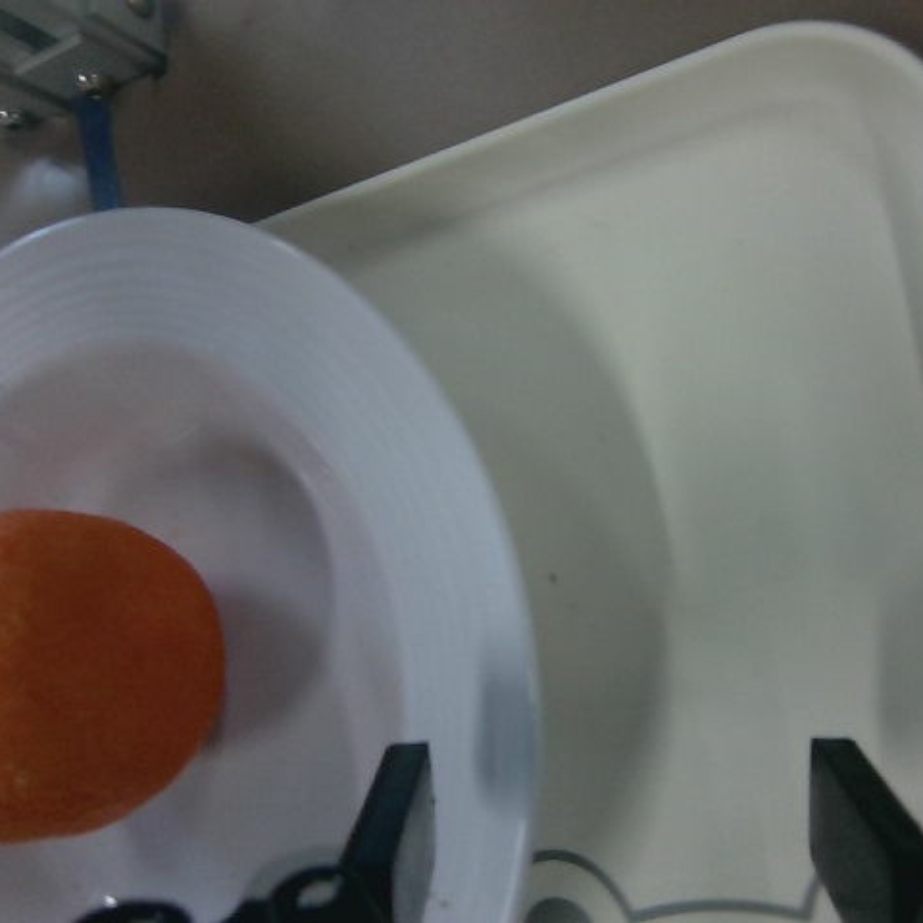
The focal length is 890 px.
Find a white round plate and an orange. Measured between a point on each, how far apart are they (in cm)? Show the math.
White round plate: at (160, 370), depth ≈ 21.2 cm
Orange: at (75, 629), depth ≈ 18.5 cm
Difference in the image plane ≈ 5.7 cm
Depth difference = 21.2 - 18.5 = 2.7 cm
Straight-line distance = √(difference in the image plane² + depth difference²) = √(5.7² + 2.7²) = 6.3 cm
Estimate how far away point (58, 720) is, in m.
0.179
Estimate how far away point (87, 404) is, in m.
0.224
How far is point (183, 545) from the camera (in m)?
0.229
